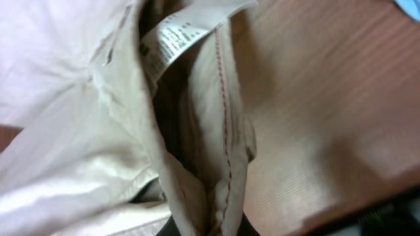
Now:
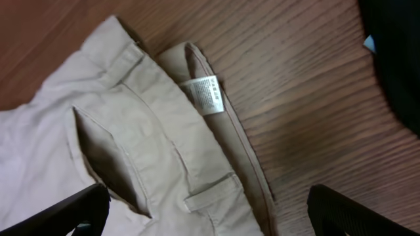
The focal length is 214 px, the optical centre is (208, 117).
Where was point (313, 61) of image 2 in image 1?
out of view
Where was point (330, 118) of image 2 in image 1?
out of view
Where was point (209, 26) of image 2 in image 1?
out of view
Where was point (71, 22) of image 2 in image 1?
out of view
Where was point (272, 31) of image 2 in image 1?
out of view
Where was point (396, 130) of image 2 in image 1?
out of view
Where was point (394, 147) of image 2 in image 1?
out of view
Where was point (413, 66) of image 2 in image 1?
out of view
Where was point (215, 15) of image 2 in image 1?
out of view
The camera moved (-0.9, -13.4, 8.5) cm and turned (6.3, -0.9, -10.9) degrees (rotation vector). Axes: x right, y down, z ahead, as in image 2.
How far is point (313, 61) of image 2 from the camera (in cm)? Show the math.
Match in image 1: out of view, so can't triangulate
Depth ≈ 19.3 cm
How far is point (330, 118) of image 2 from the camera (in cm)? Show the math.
Match in image 1: out of view, so can't triangulate
Depth ≈ 19.2 cm
